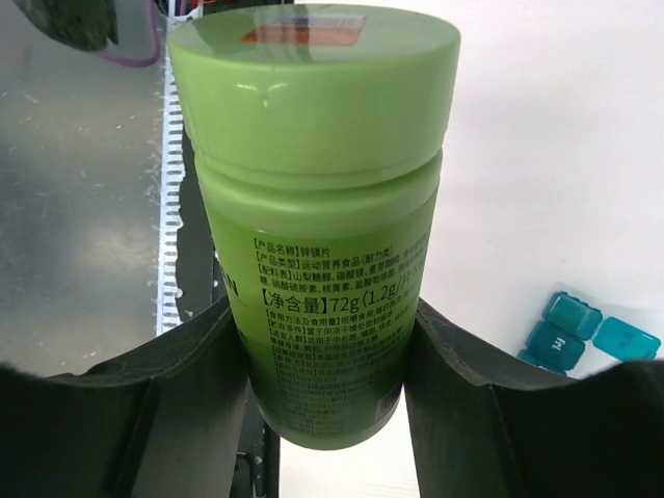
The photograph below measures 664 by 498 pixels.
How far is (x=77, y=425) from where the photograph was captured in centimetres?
5.1

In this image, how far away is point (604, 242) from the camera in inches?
13.59

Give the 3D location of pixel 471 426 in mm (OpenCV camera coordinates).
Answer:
(24, 31, 69)

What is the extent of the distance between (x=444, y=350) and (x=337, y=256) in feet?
0.117

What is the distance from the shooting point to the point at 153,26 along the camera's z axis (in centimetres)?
44.8

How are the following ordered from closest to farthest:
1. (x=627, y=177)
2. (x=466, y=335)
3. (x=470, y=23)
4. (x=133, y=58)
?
(x=466, y=335), (x=627, y=177), (x=470, y=23), (x=133, y=58)

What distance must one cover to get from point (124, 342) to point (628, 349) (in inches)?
19.00

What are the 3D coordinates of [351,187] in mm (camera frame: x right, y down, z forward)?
(3, -10, 65)

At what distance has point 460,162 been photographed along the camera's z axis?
0.374m

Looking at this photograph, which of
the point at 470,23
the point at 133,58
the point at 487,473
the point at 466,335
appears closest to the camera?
the point at 487,473

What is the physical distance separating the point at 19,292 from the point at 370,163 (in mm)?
576

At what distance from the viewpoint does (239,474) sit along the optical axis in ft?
1.357

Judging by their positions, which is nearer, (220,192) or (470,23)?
(220,192)

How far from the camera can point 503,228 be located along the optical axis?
1.196 feet

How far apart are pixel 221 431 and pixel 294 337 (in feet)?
0.127

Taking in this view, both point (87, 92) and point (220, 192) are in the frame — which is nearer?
point (220, 192)

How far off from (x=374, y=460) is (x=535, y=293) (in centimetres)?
21.7

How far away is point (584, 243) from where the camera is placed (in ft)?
1.145

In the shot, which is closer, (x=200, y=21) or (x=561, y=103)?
(x=200, y=21)

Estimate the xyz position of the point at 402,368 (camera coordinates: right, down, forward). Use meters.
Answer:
(0.020, 0.034, 0.116)

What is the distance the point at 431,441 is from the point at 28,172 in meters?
0.567

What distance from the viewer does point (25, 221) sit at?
48.7 cm

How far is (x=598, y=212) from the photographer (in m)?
0.346
